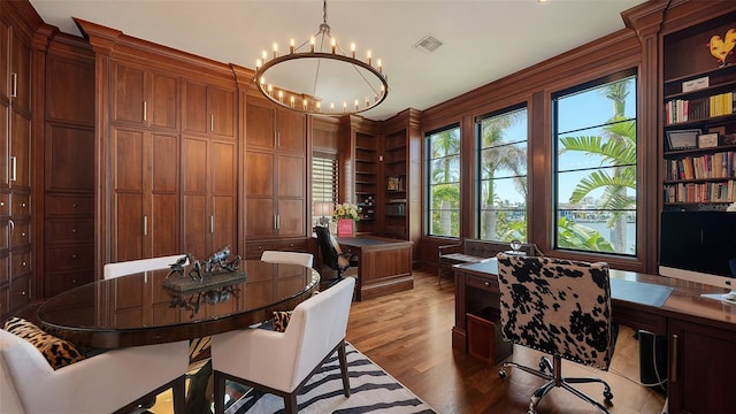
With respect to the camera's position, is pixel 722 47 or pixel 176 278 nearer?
pixel 176 278

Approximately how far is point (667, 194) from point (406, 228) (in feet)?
12.3

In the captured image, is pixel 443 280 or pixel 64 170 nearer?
pixel 64 170

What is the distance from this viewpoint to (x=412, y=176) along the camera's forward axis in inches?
229

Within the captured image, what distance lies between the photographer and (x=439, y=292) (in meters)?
4.27

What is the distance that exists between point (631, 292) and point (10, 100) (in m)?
5.18

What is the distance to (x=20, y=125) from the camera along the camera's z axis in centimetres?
279

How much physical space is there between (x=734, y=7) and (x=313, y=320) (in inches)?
169

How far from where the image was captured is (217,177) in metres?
3.93

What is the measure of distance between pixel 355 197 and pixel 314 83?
2.57 m

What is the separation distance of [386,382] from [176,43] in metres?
4.19

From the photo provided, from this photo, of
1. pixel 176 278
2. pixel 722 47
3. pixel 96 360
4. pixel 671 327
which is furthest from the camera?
pixel 722 47

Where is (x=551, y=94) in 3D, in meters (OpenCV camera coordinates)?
(2.48, -1.52, 3.85)

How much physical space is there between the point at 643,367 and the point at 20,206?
18.0ft

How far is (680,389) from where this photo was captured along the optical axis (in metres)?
1.45

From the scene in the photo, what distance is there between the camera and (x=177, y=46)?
11.2 ft

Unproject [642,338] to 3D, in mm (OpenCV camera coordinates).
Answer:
(1923, 923, 1992)

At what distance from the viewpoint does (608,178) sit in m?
3.46

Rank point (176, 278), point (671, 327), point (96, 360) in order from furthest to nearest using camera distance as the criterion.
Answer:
point (176, 278)
point (671, 327)
point (96, 360)

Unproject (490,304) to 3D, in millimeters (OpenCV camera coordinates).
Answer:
(1134, 900, 2631)

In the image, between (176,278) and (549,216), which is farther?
(549,216)

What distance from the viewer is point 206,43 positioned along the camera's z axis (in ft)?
10.9

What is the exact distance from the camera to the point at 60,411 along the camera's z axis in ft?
3.51
